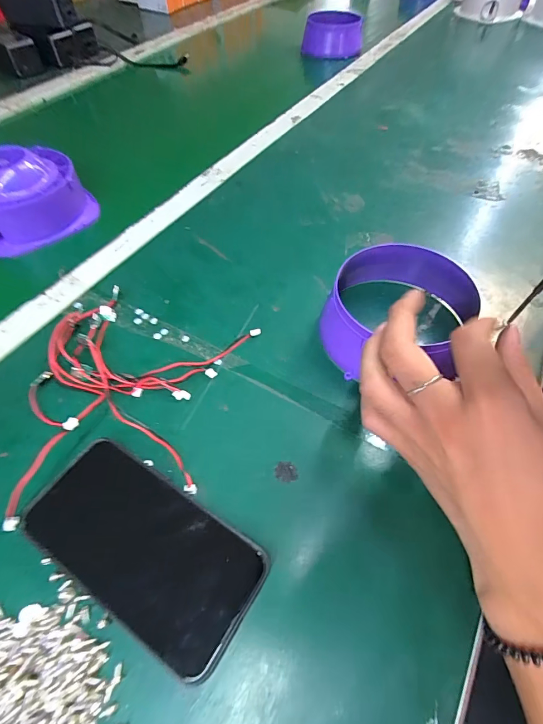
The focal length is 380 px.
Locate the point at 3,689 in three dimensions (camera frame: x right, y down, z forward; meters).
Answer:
(-0.134, 0.164, 0.194)

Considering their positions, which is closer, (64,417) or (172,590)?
(172,590)

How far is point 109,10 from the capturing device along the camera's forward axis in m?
0.89

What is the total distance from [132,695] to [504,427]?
0.769 ft

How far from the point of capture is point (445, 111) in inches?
23.60

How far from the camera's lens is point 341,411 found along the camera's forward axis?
28.8 cm

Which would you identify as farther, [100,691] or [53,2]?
[53,2]

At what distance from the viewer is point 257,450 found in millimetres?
274

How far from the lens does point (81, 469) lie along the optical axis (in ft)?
0.84

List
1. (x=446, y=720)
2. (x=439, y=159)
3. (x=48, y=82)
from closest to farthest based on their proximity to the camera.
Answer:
(x=446, y=720)
(x=439, y=159)
(x=48, y=82)

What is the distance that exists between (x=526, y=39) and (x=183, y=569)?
126.4 centimetres

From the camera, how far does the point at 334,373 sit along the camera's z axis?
0.31m

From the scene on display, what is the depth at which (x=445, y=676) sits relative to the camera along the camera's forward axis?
0.660ft

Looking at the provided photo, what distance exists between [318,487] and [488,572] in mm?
104

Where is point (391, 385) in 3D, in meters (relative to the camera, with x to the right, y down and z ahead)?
(0.067, 0.013, 0.211)

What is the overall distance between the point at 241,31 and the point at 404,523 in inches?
48.72

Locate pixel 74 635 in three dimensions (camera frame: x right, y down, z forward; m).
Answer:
(-0.109, 0.150, 0.212)

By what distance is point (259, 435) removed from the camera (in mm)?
281

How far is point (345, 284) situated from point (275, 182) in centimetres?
19.7

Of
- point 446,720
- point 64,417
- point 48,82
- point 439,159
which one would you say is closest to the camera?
point 446,720

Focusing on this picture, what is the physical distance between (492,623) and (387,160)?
51.3 centimetres

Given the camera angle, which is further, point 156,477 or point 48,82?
point 48,82

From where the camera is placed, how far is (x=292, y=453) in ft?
0.90
